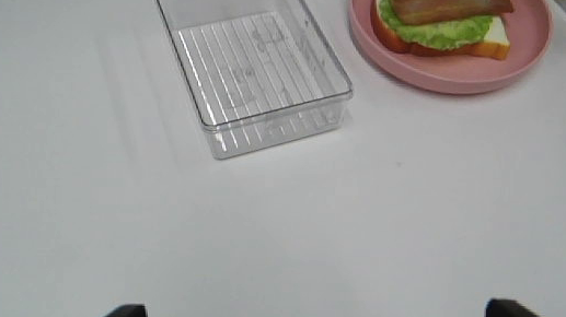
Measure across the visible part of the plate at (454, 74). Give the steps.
Physical size: about 20.3 cm
Edge pixels: (350, 26), (552, 26)
Apparent size = 552 - 350 = 202 px
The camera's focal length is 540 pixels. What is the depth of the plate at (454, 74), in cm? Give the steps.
Distance from the camera = focal length * physical size / apparent size = 540 * 20.3 / 202 = 54.3 cm
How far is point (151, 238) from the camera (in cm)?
42.2
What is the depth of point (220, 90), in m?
0.513
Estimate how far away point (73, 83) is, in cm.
50.5
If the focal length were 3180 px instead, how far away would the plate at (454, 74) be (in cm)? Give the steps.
Distance from the camera = focal length * physical size / apparent size = 3180 * 20.3 / 202 = 319.6 cm
